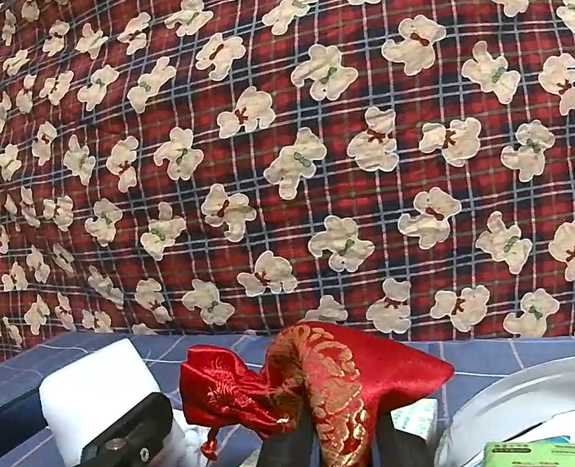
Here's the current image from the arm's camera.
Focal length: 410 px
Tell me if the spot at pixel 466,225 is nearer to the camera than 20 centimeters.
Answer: No
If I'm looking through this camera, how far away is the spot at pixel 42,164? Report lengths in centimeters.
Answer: 59.9 centimeters
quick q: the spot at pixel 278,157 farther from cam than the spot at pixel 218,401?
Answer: Yes
